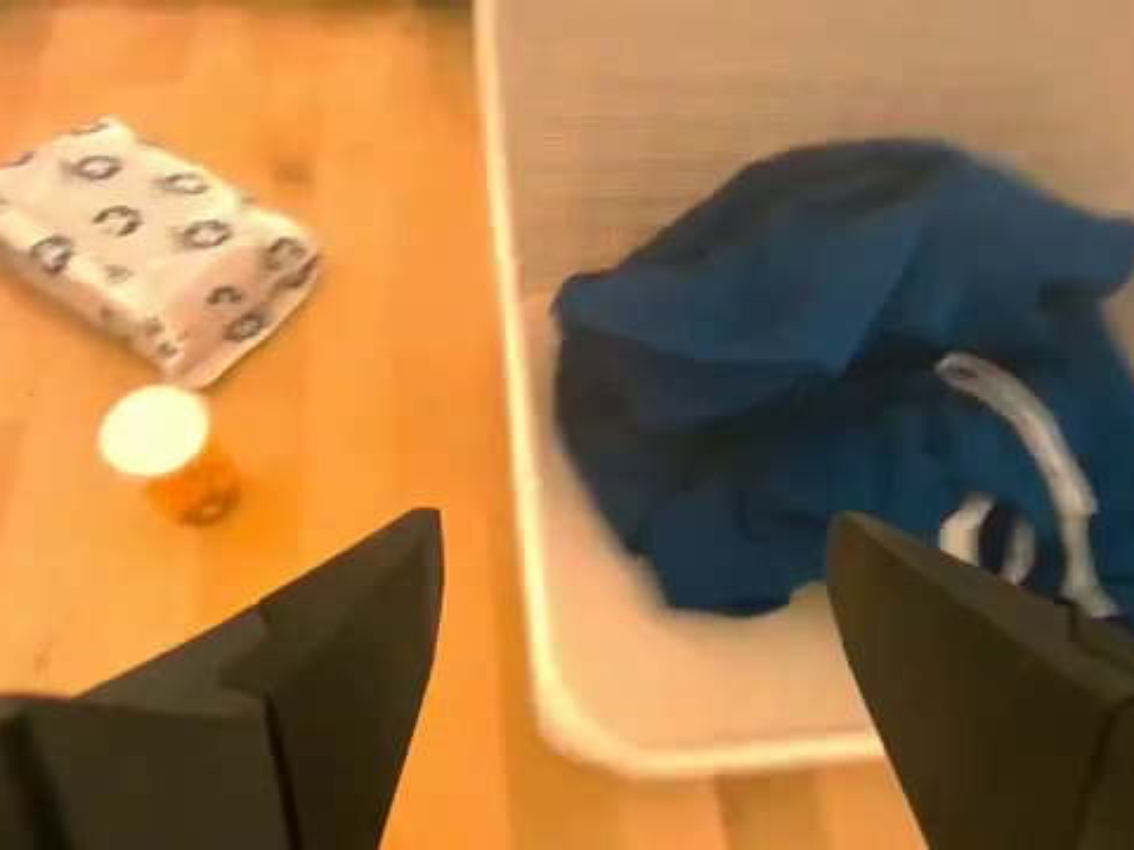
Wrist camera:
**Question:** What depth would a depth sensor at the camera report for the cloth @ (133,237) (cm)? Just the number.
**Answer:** 39.2

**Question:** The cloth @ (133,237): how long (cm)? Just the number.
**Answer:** 16.0

